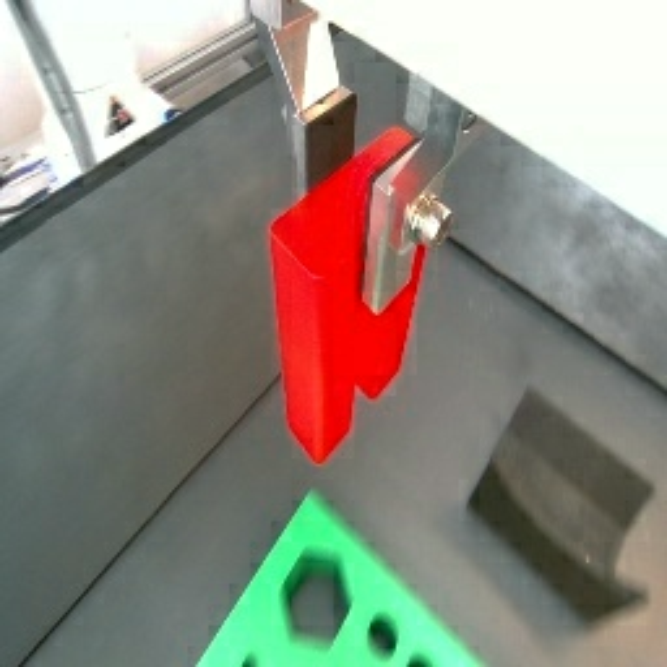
Question: If you measured straight from the spot at pixel <514, 272> to the spot at pixel <300, 454> with a ruler, what would you get? A rough figure will do.
Answer: 32 cm

Question: Is the spot at pixel <300, 454> farther from the camera than the spot at pixel <514, 272>, or is it the other way around?
Answer: the spot at pixel <514, 272>

Question: Depth-wise, the spot at pixel <571, 574> or the spot at pixel <574, 287>: which comes first?
Answer: the spot at pixel <571, 574>

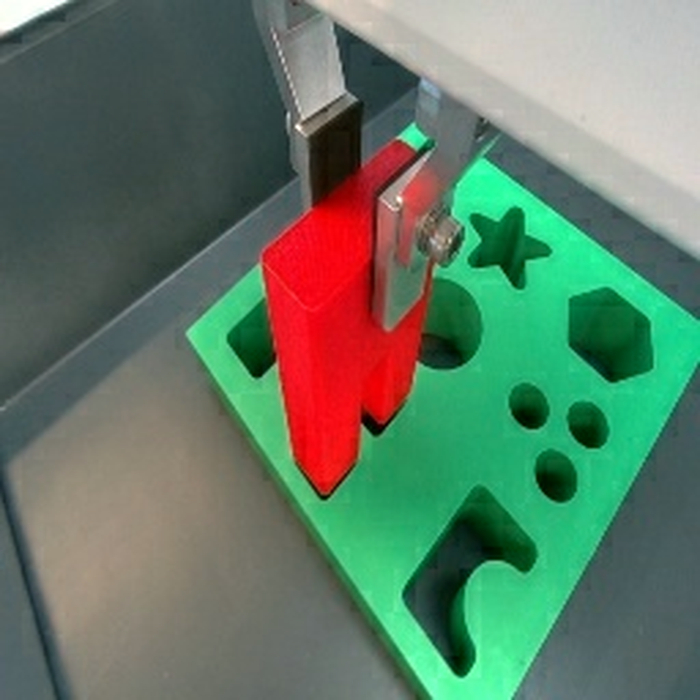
Question: If you measured straight from the spot at pixel <151, 526> to the spot at pixel <121, 668> with a ruler, what would you get? A rough figure will do.
Answer: 6 cm

Question: Is the spot at pixel <91, 94> farther from the camera than the spot at pixel <572, 559>, or is it the other way around?
Answer: the spot at pixel <91, 94>

Question: Depth-wise, the spot at pixel <151, 526> or the spot at pixel <496, 471>: which comes first?
Answer: the spot at pixel <496, 471>

